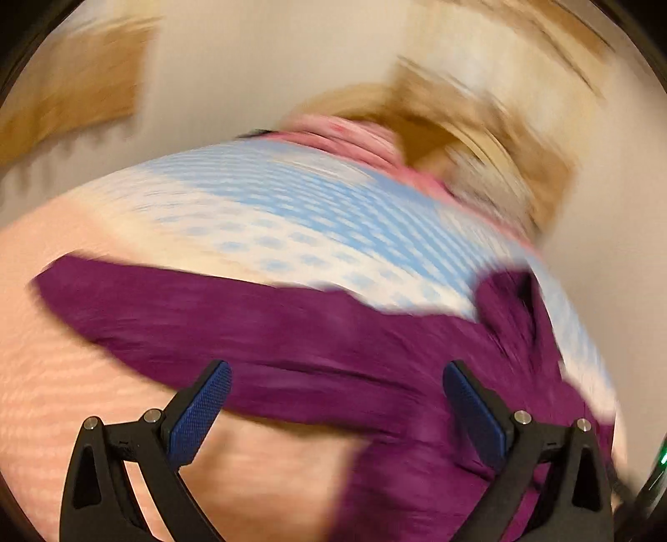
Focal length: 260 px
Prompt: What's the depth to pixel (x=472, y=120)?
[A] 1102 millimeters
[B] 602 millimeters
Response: A

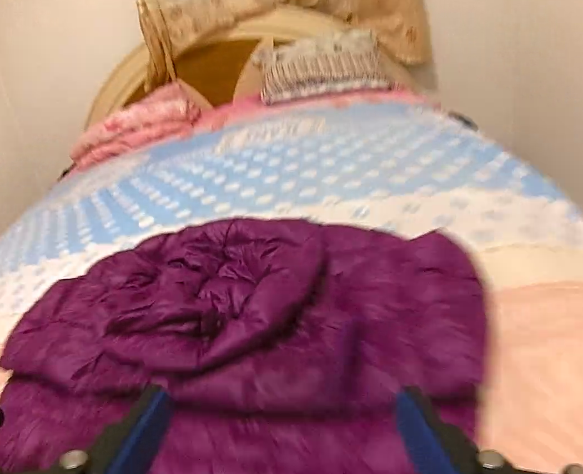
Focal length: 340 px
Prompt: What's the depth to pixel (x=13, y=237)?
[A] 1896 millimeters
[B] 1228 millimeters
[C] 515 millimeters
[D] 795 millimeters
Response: D

